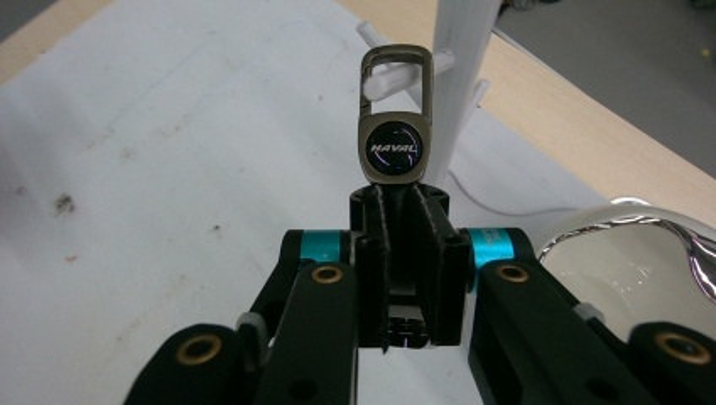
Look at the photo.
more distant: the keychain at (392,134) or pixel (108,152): pixel (108,152)
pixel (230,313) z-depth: 298mm
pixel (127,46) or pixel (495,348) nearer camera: pixel (495,348)
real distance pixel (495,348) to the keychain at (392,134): 72mm
